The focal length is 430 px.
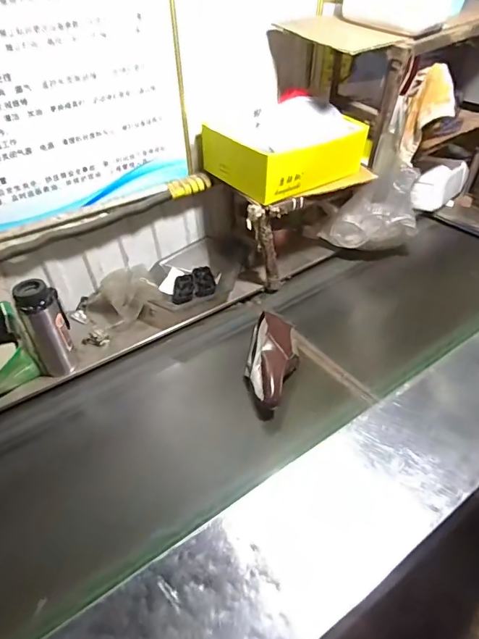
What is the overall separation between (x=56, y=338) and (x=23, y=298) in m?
0.112

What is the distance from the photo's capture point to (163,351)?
43.62 inches

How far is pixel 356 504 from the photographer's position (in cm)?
72.9

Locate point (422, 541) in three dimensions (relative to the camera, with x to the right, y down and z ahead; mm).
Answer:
(289, 351, 688)

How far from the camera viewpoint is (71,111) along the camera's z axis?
3.022 ft

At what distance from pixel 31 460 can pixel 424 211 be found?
54.18 inches

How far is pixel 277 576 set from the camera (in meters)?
0.654

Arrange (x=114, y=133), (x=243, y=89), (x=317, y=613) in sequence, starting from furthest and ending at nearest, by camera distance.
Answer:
1. (x=243, y=89)
2. (x=114, y=133)
3. (x=317, y=613)

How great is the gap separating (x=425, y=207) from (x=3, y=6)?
1260 mm

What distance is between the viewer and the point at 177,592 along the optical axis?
2.099 ft

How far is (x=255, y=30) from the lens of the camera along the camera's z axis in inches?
41.49

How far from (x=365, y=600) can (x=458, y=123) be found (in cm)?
132.8

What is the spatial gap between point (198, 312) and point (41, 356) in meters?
0.400

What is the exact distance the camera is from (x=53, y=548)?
0.852m

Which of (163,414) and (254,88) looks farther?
(254,88)

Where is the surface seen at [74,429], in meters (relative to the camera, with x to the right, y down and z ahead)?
(-0.361, 0.242, 0.953)

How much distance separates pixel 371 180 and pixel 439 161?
581mm

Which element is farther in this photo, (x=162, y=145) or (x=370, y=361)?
(x=370, y=361)

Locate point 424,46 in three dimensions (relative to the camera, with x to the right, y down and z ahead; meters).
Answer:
(0.416, -0.615, 0.979)

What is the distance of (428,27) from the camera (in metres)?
1.015

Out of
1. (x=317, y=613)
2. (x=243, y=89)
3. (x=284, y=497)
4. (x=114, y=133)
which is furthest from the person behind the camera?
(x=243, y=89)

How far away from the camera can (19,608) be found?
80.0 cm

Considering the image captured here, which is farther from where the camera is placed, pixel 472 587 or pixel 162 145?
pixel 472 587
